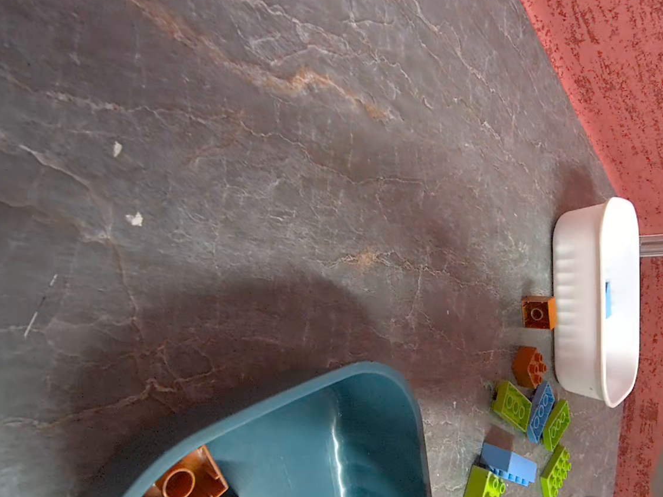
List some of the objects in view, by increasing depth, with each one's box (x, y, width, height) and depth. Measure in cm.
- blue toy brick: [481, 443, 56, 43], 38.9 cm
- green toy brick: [492, 381, 39, 52], 41.8 cm
- white plastic container: [553, 198, 86, 209], 46.6 cm
- blue toy brick: [527, 380, 29, 63], 47.6 cm
- green toy brick: [543, 400, 27, 51], 51.1 cm

